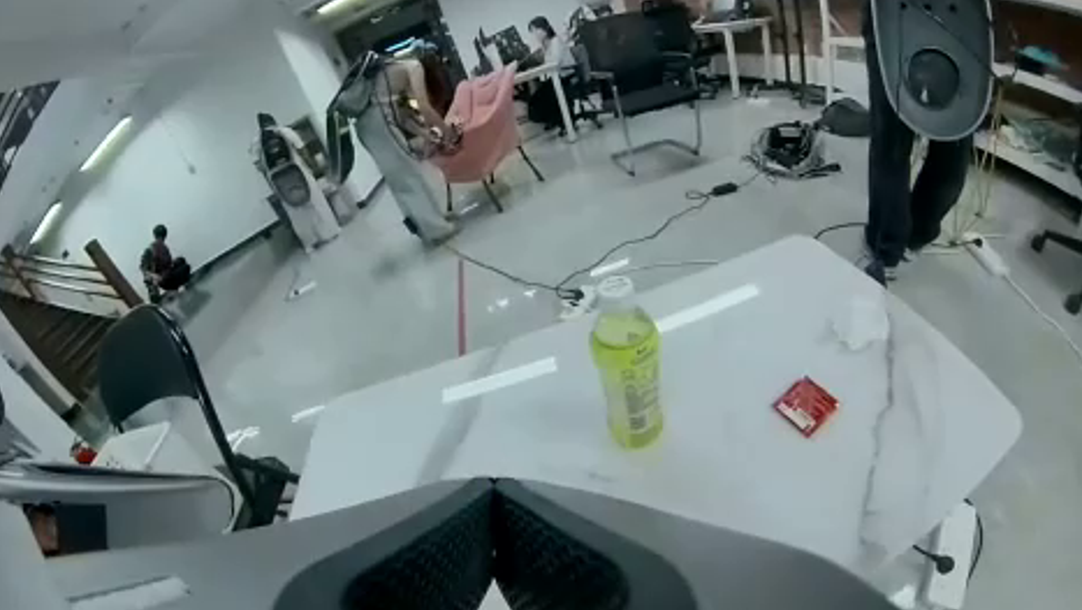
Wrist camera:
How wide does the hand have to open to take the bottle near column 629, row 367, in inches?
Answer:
Maybe 2.2in.
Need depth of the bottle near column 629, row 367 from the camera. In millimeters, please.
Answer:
It's 289mm away.
